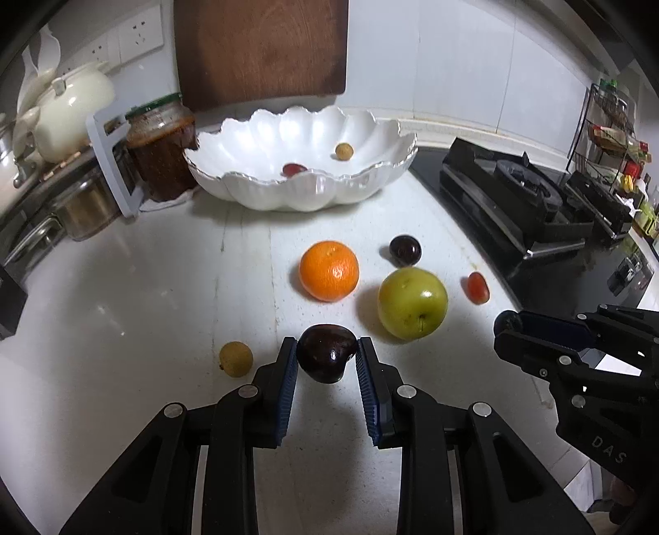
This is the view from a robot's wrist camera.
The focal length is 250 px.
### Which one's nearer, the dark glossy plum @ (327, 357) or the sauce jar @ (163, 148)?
Comparing the dark glossy plum @ (327, 357) with the sauce jar @ (163, 148), the nearer to the camera is the dark glossy plum.

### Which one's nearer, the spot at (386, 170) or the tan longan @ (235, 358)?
Comparing the spot at (386, 170) with the tan longan @ (235, 358), the nearer to the camera is the tan longan @ (235, 358).

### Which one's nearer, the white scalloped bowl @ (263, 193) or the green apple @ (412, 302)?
Comparing the white scalloped bowl @ (263, 193) with the green apple @ (412, 302), the nearer to the camera is the green apple.

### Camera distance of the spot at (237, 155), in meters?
The spot at (237, 155) lies at roughly 0.327 m from the camera.

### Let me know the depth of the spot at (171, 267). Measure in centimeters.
The distance between the lens and the spot at (171, 267) is 22.0 cm.

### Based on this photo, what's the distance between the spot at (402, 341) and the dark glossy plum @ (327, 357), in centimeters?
Straight-line distance, the spot at (402, 341) to the dark glossy plum @ (327, 357): 8.4 cm.

